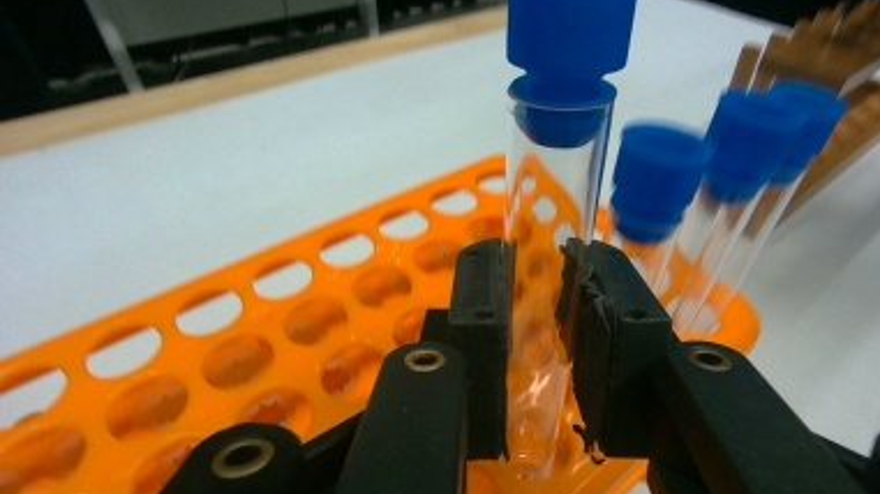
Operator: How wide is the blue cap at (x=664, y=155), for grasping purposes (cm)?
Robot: 1.5 centimeters
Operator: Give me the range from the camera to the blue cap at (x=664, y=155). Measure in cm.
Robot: 8.5 centimeters
